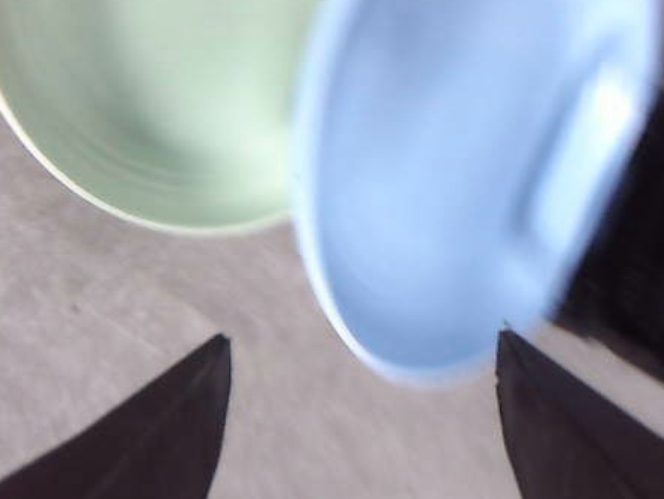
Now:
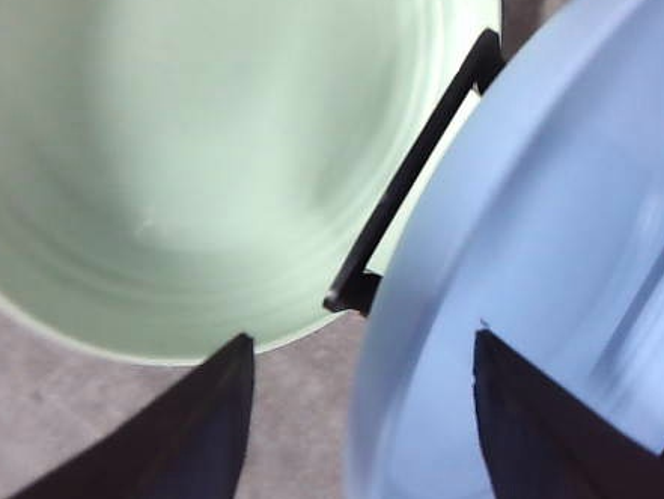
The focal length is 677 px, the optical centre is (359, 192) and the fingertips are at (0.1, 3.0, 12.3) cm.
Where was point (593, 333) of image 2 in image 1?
[502, 197]
